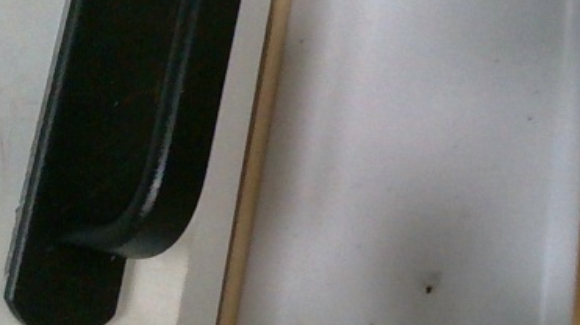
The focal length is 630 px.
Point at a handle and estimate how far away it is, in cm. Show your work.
Pixel: (125, 130)
Edges: (55, 66), (220, 102)
Apparent size = √((220 - 55)² + (102 - 66)²) = 169 px
Real size ≈ 3.6 cm
Depth = focal length · real size / apparent size = 630 · 3.6 / 169 = 13.4 cm
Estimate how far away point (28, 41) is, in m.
0.129
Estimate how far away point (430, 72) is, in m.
0.279
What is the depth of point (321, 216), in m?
0.297
